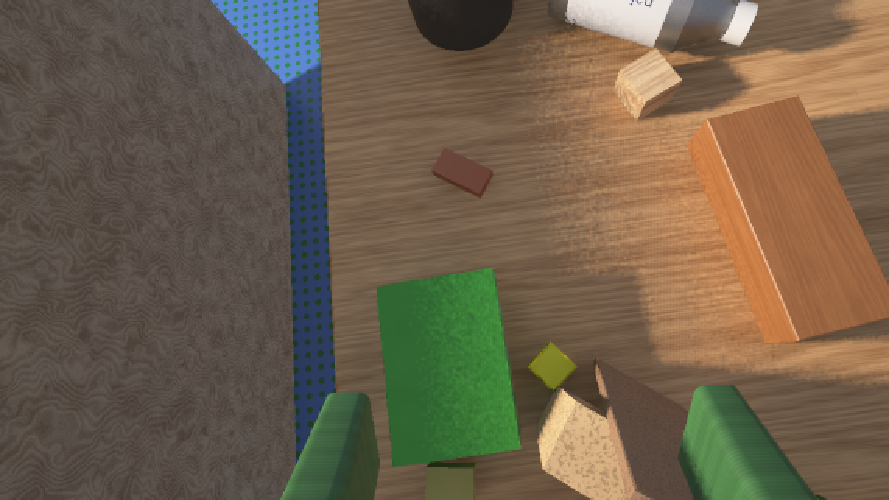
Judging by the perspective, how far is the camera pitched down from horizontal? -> 76 degrees
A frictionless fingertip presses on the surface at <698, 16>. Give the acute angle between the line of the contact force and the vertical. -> 55 degrees
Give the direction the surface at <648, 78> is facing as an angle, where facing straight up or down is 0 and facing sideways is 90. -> 0 degrees
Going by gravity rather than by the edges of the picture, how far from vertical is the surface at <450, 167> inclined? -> 89 degrees
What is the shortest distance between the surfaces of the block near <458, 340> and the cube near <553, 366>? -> 0.012 metres
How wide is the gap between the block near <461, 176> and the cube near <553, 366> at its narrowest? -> 0.117 metres
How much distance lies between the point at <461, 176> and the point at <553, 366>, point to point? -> 0.150 metres
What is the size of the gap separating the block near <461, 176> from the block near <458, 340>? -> 0.064 metres
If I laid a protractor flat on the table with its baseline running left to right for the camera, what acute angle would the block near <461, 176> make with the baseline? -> 29 degrees
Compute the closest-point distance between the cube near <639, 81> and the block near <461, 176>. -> 0.117 metres
